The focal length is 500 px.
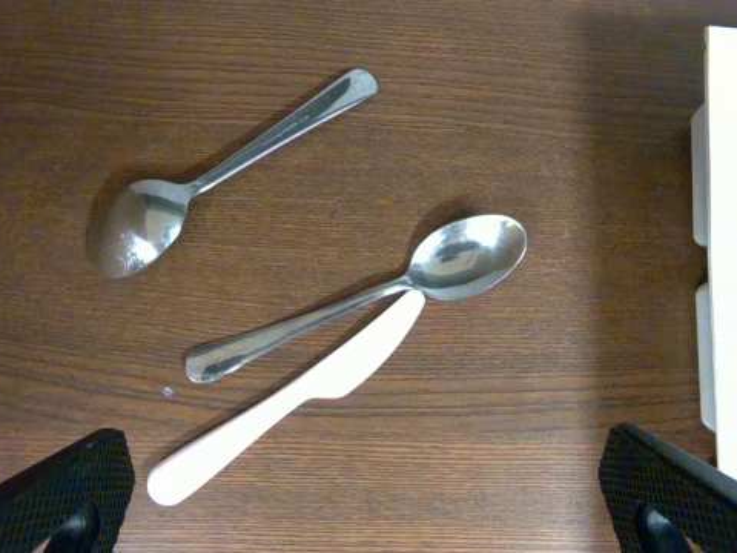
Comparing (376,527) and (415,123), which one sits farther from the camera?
(415,123)

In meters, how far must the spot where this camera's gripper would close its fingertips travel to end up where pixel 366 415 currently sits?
0.180

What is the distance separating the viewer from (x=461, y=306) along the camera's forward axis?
279 mm

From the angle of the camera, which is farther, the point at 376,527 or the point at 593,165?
the point at 593,165

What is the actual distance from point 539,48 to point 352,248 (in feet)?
0.547

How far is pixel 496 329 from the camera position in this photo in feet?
0.914

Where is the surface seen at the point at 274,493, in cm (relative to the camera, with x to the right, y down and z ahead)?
(-5.0, 11.6, 26.5)

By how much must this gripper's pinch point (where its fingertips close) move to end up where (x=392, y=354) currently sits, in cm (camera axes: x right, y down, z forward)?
(1.4, 0.9, 18.0)

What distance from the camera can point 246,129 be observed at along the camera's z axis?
0.286 metres

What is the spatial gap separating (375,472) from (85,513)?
20.5 centimetres

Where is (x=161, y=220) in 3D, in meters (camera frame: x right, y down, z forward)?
(-0.112, -0.030, 0.269)

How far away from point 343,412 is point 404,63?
0.669 ft

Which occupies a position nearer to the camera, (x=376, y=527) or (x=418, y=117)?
(x=376, y=527)

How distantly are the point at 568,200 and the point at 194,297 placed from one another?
0.220 meters

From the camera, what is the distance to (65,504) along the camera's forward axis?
75 mm

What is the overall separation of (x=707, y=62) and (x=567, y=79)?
73mm

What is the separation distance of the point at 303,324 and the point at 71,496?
197 mm

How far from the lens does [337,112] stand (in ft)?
0.944

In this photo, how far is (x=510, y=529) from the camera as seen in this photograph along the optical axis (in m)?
0.267

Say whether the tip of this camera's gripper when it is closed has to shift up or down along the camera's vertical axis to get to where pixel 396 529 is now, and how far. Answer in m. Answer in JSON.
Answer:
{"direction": "down", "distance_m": 0.101}

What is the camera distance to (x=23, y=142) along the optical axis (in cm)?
28.1

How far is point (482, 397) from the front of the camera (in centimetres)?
27.4

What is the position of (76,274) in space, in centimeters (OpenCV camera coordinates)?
(-16.1, -0.1, 27.4)

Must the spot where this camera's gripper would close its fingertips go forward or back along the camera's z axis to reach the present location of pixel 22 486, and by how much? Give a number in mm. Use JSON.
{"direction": "back", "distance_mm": 26}

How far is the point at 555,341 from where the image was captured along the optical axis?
279mm
